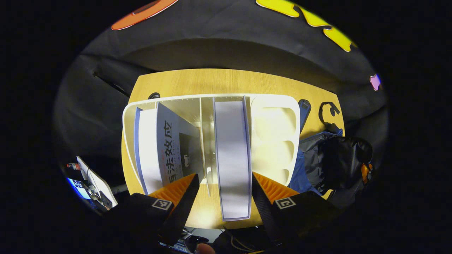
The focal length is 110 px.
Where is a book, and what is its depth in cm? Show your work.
Position in the image: (233, 145)
Edges: (216, 159), (250, 157)
Span in pixels = sqrt((250 - 216)^2 + (159 - 157)^2) = 34 px
Real span ≈ 3.4 cm
Distance from the camera = focal length * real span / span in pixels = 110 * 3.4 / 34 = 11.0 cm
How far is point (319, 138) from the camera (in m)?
0.30
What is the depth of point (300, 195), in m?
0.06
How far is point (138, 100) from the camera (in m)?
0.34
